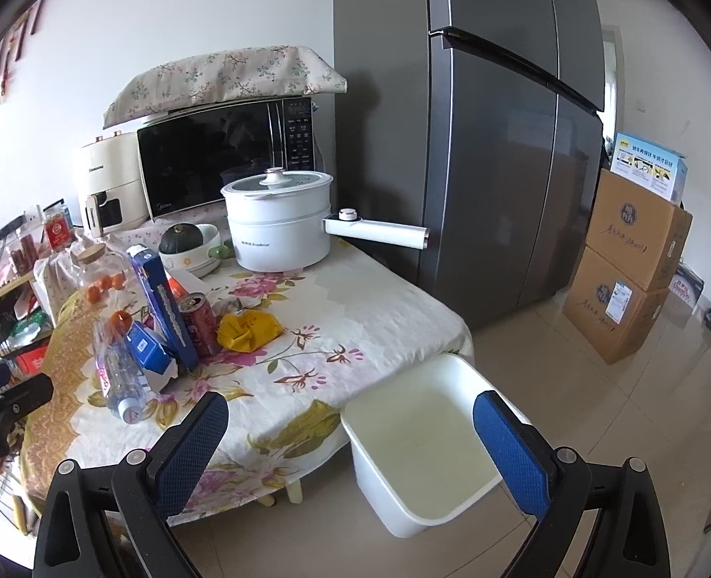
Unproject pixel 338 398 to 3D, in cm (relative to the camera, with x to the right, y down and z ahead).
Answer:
(-2.0, 13.1, 33.6)

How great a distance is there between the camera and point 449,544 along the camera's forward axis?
37.6 cm

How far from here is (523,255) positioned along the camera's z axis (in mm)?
784

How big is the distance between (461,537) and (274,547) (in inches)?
14.10

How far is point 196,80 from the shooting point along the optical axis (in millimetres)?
474

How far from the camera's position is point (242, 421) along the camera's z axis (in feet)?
0.976

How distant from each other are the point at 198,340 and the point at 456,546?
58.1 centimetres

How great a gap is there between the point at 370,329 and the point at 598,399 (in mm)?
782

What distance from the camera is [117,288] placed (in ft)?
1.763

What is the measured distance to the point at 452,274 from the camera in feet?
2.222

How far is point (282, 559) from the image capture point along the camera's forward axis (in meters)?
0.355

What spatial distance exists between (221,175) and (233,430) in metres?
0.610

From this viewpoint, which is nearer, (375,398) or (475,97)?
(375,398)

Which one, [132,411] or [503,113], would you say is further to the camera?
[503,113]

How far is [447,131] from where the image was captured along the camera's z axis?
0.496m

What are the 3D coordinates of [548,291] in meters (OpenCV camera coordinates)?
(0.766, -0.002, 0.994)

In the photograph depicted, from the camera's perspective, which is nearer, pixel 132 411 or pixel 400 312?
pixel 132 411

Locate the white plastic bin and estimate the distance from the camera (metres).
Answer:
(427, 452), 0.451 metres
